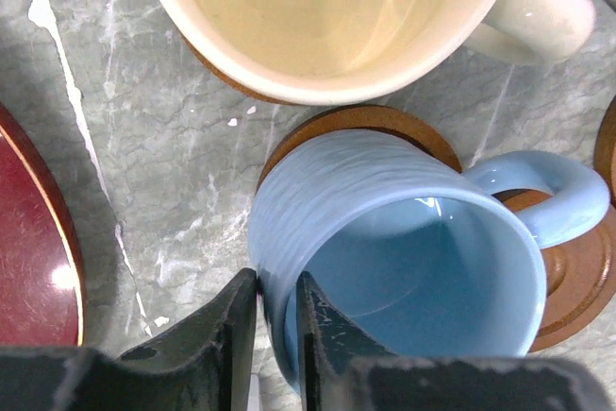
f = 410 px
fingertip approach distance the coaster @ <582, 273> = 48 millimetres.
fingertip approach distance the light blue cup @ <394, 273> = 31 millimetres.
lateral correction for the coaster @ <582, 273> = Right.
end effector lateral offset to the light blue cup @ <394, 273> = Right 57 millimetres.
